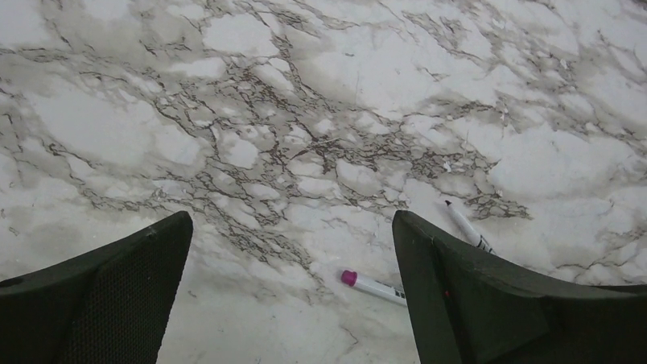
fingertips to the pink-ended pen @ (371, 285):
122 mm.
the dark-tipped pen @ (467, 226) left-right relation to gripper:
Right.
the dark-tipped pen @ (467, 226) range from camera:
286 mm.
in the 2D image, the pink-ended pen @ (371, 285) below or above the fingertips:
Below.
